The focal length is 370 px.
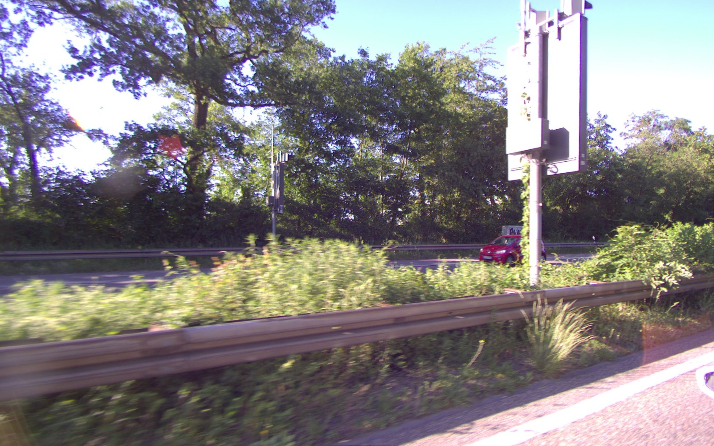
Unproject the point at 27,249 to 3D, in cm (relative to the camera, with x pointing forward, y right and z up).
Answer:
(1460, -1324, -90)

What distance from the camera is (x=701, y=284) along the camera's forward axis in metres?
7.55

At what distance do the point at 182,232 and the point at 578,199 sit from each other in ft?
103

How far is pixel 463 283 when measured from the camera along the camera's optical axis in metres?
4.89

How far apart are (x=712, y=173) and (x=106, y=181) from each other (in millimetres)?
53424

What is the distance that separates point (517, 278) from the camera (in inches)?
196

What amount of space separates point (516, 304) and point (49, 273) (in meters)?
14.6

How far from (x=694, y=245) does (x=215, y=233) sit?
18.1 meters

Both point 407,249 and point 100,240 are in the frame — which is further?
point 407,249

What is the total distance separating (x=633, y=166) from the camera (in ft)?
112

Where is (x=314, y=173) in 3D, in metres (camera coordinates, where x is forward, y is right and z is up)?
(20.80, -2.60, 2.85)

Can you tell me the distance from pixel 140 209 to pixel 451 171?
16665 mm

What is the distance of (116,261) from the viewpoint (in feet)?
45.4

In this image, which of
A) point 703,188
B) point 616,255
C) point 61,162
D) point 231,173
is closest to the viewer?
point 616,255

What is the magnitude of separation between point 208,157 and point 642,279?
1963cm

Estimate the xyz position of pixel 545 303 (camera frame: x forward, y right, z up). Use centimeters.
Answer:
(447, 227, -91)

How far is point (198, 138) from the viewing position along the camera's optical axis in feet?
52.5

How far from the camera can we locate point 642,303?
19.9ft

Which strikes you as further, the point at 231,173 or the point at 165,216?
the point at 231,173

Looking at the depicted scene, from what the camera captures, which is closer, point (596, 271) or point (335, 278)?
point (335, 278)

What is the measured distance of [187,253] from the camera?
598 inches

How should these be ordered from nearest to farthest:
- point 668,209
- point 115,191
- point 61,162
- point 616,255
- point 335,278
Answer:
point 335,278 → point 616,255 → point 115,191 → point 61,162 → point 668,209

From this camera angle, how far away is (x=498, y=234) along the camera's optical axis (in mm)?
29853
